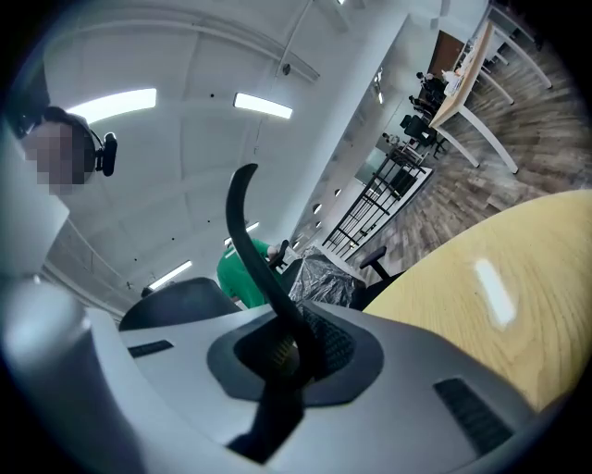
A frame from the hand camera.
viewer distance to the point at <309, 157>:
3.59 m.
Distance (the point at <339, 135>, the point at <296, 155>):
1.34 m.
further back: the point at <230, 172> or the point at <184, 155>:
The point at <230, 172>.
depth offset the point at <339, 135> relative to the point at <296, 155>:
-0.82 m.
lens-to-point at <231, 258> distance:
1.09 m.
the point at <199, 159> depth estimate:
2.28 m.
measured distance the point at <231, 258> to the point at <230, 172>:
2.92 m.
